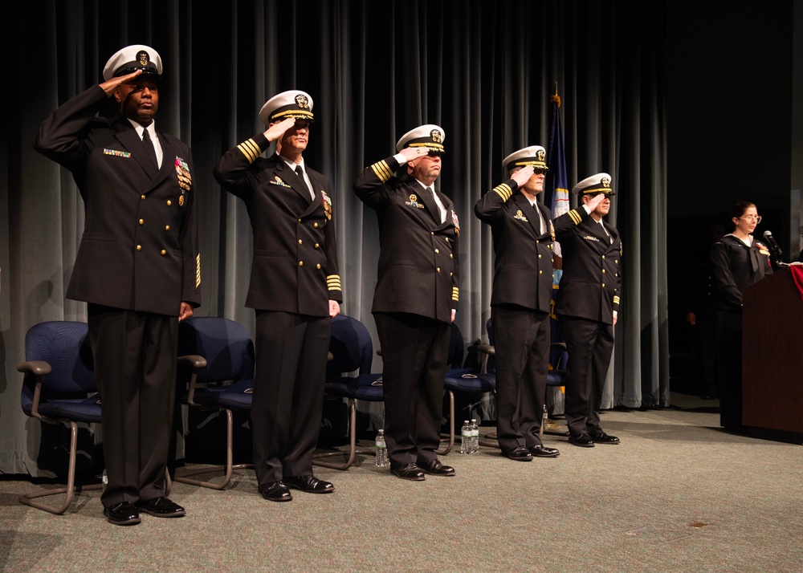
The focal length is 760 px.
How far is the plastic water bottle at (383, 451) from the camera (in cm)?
413.3
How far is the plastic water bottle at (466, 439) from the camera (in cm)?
455.1
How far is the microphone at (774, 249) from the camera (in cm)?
555.5
